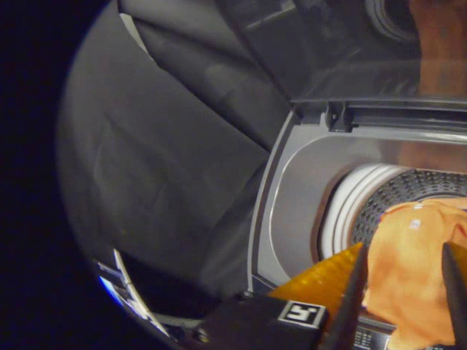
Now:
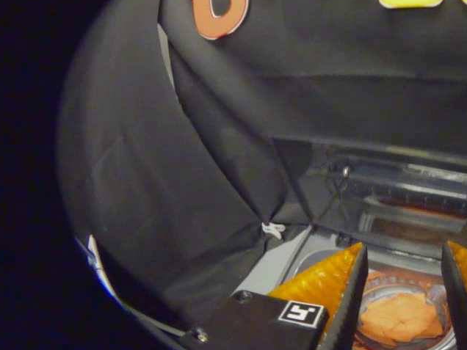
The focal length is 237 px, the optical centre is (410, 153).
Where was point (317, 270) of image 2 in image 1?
on the gripper
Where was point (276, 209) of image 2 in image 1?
hidden
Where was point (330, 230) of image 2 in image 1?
[319, 104]
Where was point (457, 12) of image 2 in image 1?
out of view
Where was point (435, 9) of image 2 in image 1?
out of view
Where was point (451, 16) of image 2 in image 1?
out of view
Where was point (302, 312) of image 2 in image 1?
on the gripper
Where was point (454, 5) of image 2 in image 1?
out of view
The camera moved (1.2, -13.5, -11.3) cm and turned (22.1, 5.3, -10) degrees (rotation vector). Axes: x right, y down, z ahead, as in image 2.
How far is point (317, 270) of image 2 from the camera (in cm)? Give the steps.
Same point in image 1: it moves with the camera, so can't triangulate
Depth ≈ 10.4 cm
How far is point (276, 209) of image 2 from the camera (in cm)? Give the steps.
Same point in image 1: hidden, so can't triangulate
Depth ≈ 98.3 cm
